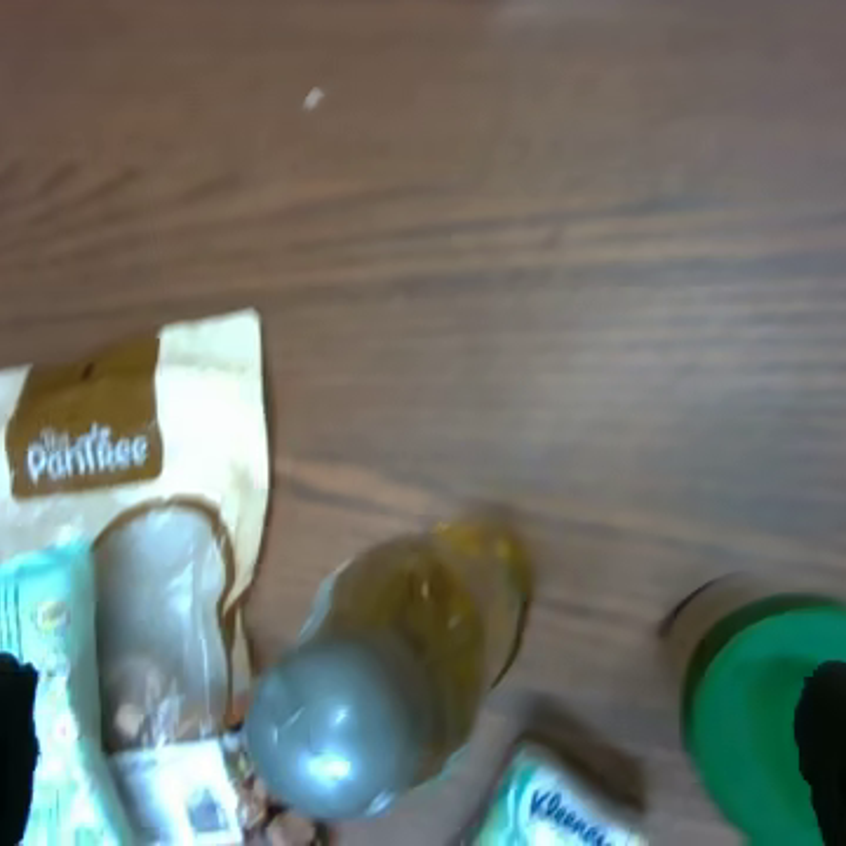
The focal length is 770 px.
> Would the green-lidded jar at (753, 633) have to move leftward in the image to sit directly above or below the brown-and-cream snack pouch?
Yes.
> Which side of the green-lidded jar is the teal packet at (15, 609) on, right or left?
Left.
> Towing the green-lidded jar and the brown-and-cream snack pouch away from the lens together, is the brown-and-cream snack pouch the trailing one?
No.
> Suppose a cable pulls the brown-and-cream snack pouch and the green-lidded jar toward the lens at the same speed. Does the green-lidded jar arrive first?
Yes.
